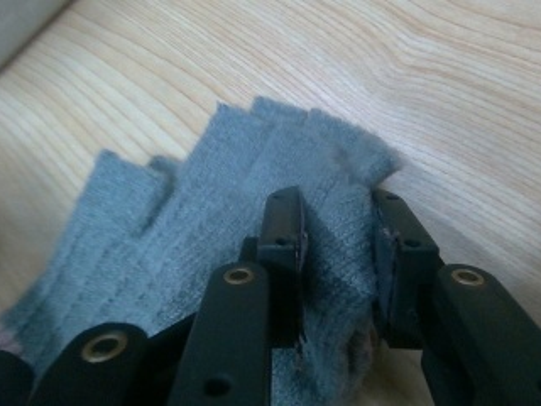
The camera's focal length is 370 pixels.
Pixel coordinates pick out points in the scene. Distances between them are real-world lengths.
Determine the distance from the spot at pixel (352, 58) to the spot at pixel (333, 232). Round it. Spell it out.
Nine centimetres
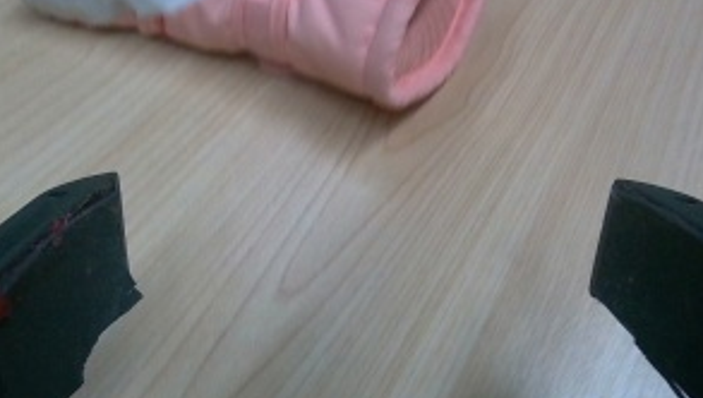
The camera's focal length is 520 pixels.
Determine the distance from the spot at pixel (598, 341) to the spot at pixel (245, 315). Round it. Spell it out.
Eight centimetres
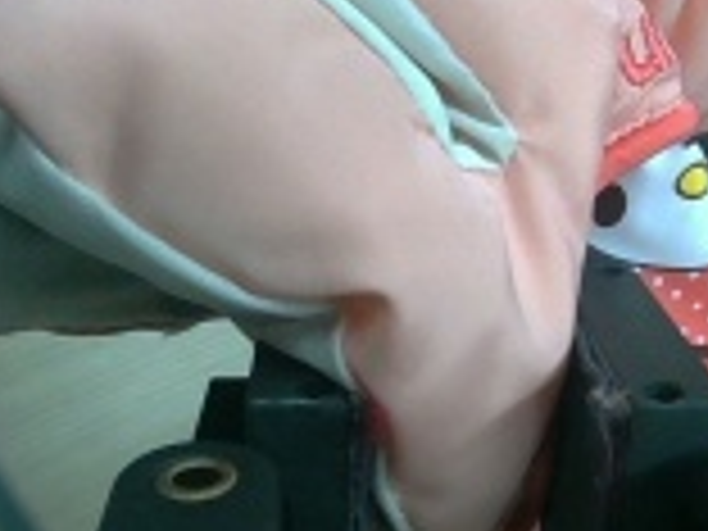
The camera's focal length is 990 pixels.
Determine the distance from the spot at pixel (329, 152) to the spot at pixel (605, 388). Round it. Spell it out.
Three centimetres
